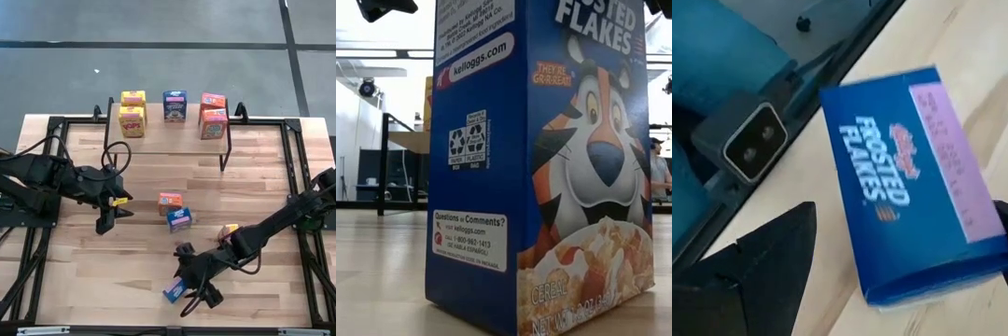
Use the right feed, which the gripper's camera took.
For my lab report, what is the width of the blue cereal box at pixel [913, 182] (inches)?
1.6 in

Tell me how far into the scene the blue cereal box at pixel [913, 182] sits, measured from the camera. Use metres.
0.092 m

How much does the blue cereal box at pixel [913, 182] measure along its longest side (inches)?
2.8 in

